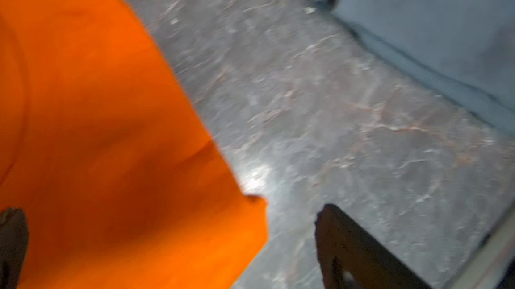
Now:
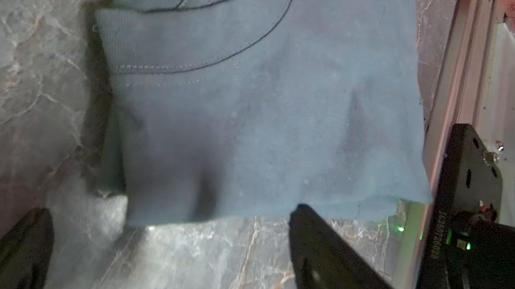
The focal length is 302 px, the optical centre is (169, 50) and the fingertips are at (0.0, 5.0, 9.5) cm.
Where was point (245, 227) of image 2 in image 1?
[391, 77]
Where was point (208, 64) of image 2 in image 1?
out of view
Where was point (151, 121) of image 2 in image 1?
out of view
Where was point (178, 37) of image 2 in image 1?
out of view
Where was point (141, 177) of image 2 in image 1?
out of view
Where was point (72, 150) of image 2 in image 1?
out of view
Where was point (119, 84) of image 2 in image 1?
out of view
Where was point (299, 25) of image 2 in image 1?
out of view
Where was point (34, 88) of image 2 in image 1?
out of view
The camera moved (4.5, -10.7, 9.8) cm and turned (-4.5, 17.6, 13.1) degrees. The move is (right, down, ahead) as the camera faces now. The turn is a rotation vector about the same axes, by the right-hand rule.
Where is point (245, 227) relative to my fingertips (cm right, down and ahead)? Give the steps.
Same point in image 1: (391, 77)
Lens distortion: small
Corrected for the turn = (391, 77) rotated by (4.5, -17.6, -13.1) degrees = (270, 17)
Disparity in y = 17 - 227 = -210 px
Pixels from centre = 17 - 50 = -33 px
Depth = (focal length · move down - pixels from centre · move ahead) / disparity = (302 · (-10.7) - (-33) · 9.8) / (-210) = (-3231.4 - (-323.4)) / (-210) = -2908 / (-210) = 13.8 cm
Right of the camera ≈ 3.5 cm
Down from the camera ≈ 7.6 cm
Offset = (right, down, depth) - fingertips = (3.5, 7.6, 13.8) - (0.0, 5.0, 9.5) = (3.5, 2.6, 4.3) cm
Between the fingers? no
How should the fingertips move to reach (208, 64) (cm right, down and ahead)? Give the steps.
Same point in image 1: out of view, so can't triangulate
Depth by eye ≈ 12.5 cm
Right of the camera = (x - centre x) · depth / focal length = (208 - 169) · 12.5 / 302 = 1.6 cm
Down from the camera = (y - centre y) · depth / focal length = (64 - 50) · 12.5 / 302 = 0.6 cm
Offset = (right, down, depth) - fingertips = (1.6, 0.6, 12.5) - (0.0, 5.0, 9.5) = (1.6, -4.4, 3.0) cm
Between the fingers? no
